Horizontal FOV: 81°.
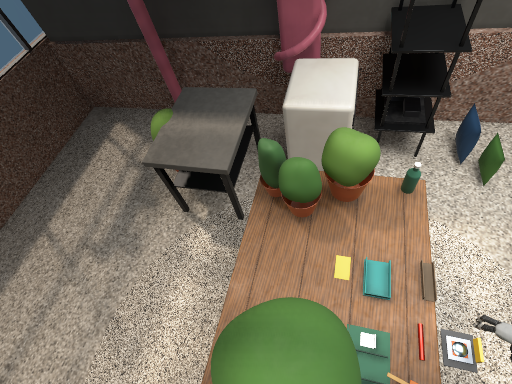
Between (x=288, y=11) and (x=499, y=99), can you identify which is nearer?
(x=288, y=11)

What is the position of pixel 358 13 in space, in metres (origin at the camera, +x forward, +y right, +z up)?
(2.467, 0.841, 1.464)

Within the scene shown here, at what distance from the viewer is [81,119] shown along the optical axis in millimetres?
3984

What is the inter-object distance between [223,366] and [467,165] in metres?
2.86

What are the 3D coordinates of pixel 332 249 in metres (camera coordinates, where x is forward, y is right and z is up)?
(1.564, 0.398, -0.299)

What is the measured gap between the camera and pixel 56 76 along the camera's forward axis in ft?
11.74

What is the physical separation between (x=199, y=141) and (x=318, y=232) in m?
1.20

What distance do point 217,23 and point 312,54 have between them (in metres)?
0.95

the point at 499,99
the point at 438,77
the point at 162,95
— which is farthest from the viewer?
the point at 162,95

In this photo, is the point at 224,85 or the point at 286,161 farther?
the point at 224,85

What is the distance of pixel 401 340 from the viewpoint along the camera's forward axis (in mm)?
1287

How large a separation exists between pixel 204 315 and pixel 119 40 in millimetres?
2918

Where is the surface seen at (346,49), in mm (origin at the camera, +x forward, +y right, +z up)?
(2676, 805, 1268)

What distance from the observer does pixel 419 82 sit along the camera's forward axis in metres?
2.35

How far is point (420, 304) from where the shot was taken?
1.35 meters

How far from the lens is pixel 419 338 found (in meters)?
1.27

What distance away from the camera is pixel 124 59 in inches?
132.09

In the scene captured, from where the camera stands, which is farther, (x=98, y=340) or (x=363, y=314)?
(x=98, y=340)

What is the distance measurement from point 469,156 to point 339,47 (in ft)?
5.10

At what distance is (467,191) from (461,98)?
2.971ft

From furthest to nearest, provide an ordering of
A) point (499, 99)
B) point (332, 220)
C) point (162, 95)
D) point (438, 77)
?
1. point (162, 95)
2. point (499, 99)
3. point (438, 77)
4. point (332, 220)

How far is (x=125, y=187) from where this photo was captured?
3222 millimetres

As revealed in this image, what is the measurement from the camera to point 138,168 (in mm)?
3352
